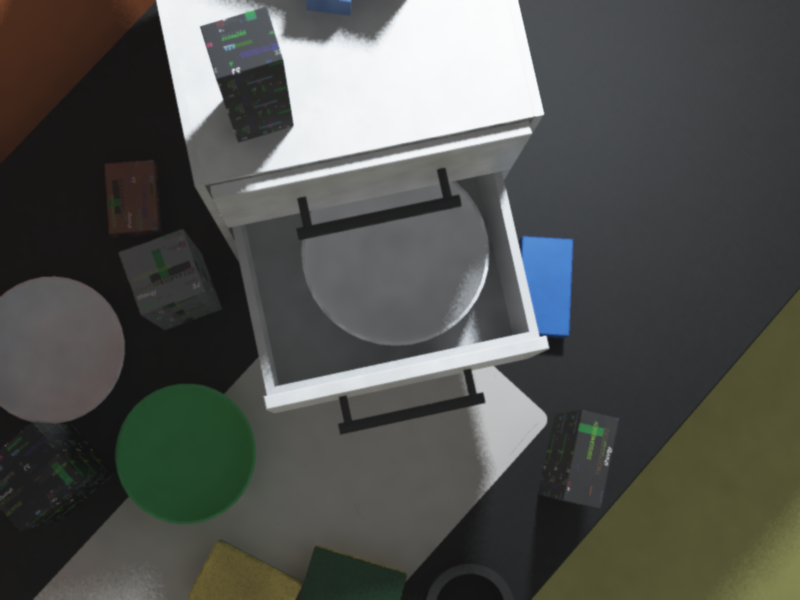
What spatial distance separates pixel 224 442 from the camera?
154.3 cm

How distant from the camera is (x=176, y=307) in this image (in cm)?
141.5

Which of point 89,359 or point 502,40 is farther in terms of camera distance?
point 89,359

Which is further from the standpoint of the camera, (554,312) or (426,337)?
(554,312)

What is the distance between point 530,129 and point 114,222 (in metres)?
0.601

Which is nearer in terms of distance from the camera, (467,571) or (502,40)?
(502,40)

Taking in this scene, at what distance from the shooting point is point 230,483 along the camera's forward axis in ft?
5.015

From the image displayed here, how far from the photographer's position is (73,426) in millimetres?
1535

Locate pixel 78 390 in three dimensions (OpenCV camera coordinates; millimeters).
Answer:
(-357, 101, 1542)

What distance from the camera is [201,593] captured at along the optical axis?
4.894 feet

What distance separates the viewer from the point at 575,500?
1376 mm

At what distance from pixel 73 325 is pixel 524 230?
1.708ft

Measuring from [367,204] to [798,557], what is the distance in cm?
131.7

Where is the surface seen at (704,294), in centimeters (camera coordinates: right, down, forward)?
(34.9, -0.6, 158.8)

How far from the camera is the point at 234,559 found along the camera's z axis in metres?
1.497

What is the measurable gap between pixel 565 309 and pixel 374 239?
261 millimetres

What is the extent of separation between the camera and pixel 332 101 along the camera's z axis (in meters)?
1.105

